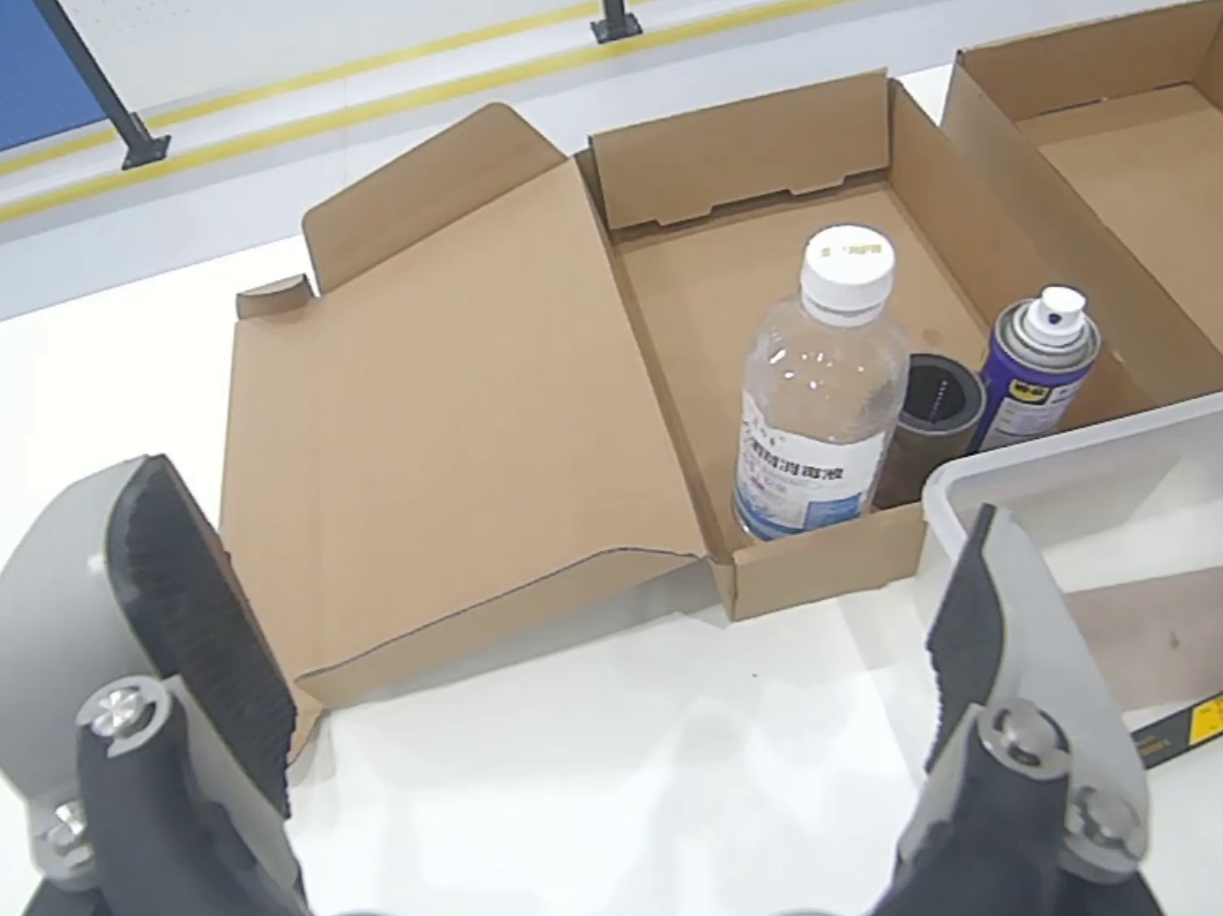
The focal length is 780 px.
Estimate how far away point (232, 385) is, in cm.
52.3
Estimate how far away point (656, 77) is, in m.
2.134
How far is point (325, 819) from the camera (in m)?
0.361
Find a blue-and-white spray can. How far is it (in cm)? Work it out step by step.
Position in the image: (1040, 354)
Endpoints: (989, 352), (1073, 394)
Size in the image = √((1073 − 989)² + (394 − 352)²) = 94 px
Physical size ≈ 4.0 cm
Distance = focal length × physical size ÷ size in the image = 780 × 4.0 ÷ 94 = 33.2 cm
